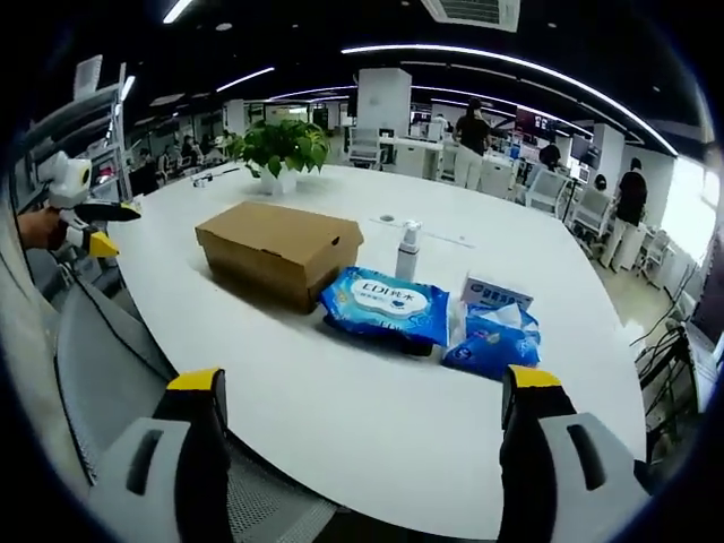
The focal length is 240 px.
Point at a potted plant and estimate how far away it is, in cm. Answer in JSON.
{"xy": [277, 147], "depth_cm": 69.3}
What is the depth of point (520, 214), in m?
0.797
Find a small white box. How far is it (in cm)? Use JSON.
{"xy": [498, 296], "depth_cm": 32.5}
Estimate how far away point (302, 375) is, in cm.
26.5
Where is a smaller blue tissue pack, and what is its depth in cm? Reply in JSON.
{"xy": [493, 337], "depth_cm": 25.0}
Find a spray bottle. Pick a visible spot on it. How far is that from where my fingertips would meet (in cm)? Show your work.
Where the fingertips would meet: at (383, 364), depth ≈ 12.8 cm
Spray bottle: at (408, 251), depth ≈ 35.2 cm
Ahead = object depth − fingertip depth = 35.2 − 12.8 = 22.4 cm
Right of the fingertips ≈ 5.7 cm
Down from the fingertips ≈ -7.9 cm
Straight-line distance = √(ahead² + right² + down²) = √(22.4² + 5.7² + (-7.9)²) = 24.4 cm
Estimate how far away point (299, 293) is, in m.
0.333
